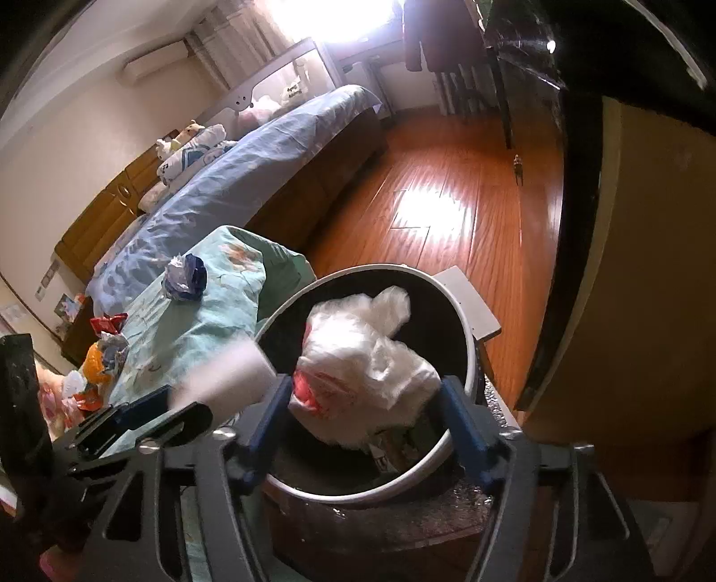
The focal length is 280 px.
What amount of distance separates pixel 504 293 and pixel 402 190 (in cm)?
75.0

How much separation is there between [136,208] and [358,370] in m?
2.874

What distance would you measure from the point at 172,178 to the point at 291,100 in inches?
39.52

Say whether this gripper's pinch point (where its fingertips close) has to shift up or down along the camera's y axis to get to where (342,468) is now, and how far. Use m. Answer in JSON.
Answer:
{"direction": "down", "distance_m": 0.120}

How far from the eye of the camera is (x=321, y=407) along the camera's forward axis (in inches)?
5.81

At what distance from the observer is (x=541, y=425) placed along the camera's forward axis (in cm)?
30.1

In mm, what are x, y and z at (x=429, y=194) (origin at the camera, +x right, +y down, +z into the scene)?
(286, -491, 1103)

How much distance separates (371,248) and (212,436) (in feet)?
3.207

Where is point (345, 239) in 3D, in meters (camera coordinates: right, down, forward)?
(-0.074, -0.280, 1.108)

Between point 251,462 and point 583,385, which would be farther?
point 583,385

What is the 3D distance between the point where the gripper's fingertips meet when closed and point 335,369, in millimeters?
19

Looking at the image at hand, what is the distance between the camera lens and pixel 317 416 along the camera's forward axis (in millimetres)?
149

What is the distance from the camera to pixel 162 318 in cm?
30.2

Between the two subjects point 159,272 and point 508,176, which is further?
point 508,176

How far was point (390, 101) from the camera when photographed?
1965 millimetres

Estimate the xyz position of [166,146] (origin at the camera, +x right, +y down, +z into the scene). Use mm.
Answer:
(-1389, -1133, 1315)

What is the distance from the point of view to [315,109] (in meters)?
1.070

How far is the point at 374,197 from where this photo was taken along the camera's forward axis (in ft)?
4.099

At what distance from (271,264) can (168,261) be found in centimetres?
38.0

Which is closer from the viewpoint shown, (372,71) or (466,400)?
(466,400)

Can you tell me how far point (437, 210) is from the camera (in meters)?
1.011

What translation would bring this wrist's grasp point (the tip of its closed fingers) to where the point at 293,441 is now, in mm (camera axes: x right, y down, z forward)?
(-68, 90, 105)

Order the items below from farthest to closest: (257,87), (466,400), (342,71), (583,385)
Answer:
(257,87), (342,71), (583,385), (466,400)

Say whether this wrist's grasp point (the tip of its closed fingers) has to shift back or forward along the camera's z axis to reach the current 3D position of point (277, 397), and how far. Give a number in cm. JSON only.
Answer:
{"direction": "back", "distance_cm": 3.0}

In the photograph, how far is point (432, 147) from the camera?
4.658 ft

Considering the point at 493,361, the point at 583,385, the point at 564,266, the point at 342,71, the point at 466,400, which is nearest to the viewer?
the point at 466,400

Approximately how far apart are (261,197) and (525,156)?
828 mm
